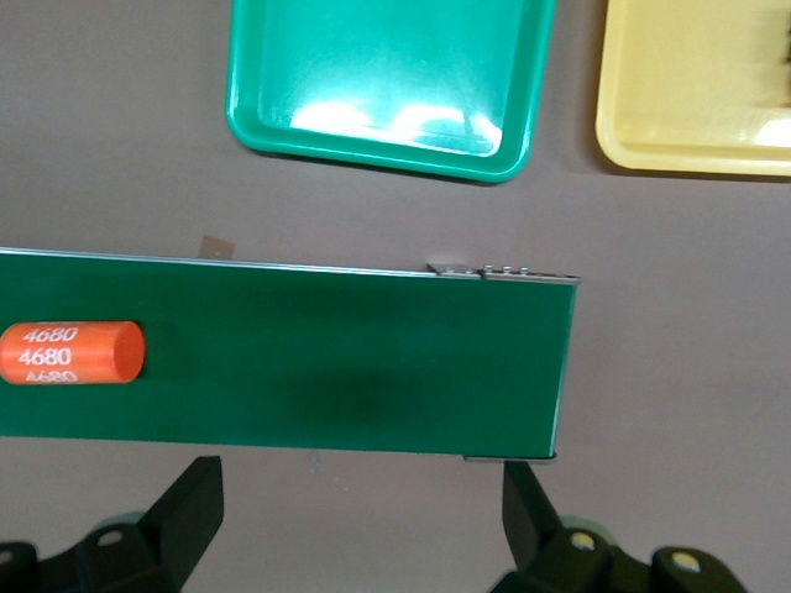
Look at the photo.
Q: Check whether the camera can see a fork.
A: No
Q: Give a pixel on the belt, and its distance along the optical axis in mm.
A: [370, 358], 379 millimetres
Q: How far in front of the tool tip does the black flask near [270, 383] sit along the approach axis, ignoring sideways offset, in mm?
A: Not visible
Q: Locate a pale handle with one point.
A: Not in frame
